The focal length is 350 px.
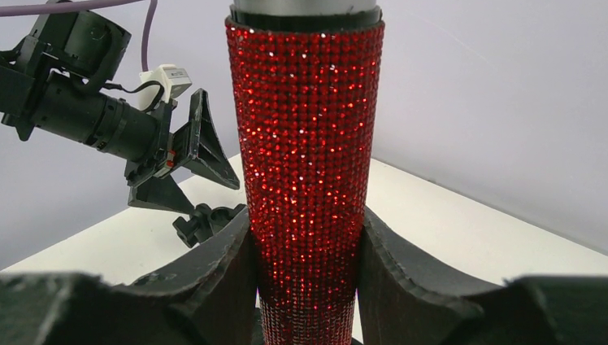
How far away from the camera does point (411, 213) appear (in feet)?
1.791

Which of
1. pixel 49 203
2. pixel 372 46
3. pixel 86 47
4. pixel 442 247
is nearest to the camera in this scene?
pixel 372 46

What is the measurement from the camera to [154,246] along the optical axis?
56.5cm

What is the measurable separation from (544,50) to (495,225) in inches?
9.52

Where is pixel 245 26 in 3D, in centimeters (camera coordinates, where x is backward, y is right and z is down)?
(-7.9, -1.3, -3.3)

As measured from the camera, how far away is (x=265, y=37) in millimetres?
76

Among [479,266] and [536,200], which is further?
[536,200]

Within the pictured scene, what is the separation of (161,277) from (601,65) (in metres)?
0.496

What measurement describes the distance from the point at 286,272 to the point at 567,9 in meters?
0.458

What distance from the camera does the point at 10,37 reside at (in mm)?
525

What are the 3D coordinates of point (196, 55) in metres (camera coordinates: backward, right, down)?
(-0.701, -0.214, -0.233)

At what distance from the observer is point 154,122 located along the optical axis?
1.298ft

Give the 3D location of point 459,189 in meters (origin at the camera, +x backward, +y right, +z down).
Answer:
(-0.596, 0.268, 0.029)

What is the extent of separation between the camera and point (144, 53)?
499 millimetres

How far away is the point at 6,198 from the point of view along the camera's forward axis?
1.927ft

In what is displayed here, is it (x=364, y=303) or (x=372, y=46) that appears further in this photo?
(x=364, y=303)

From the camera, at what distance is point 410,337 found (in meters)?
0.064

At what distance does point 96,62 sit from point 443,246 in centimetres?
46.5

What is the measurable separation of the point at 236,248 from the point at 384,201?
508 mm

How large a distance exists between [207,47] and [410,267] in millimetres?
721

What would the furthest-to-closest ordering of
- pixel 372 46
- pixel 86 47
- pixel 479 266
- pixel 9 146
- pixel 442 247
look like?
1. pixel 9 146
2. pixel 442 247
3. pixel 479 266
4. pixel 86 47
5. pixel 372 46

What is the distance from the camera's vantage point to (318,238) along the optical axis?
4.09 inches

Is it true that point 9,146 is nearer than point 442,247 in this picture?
No
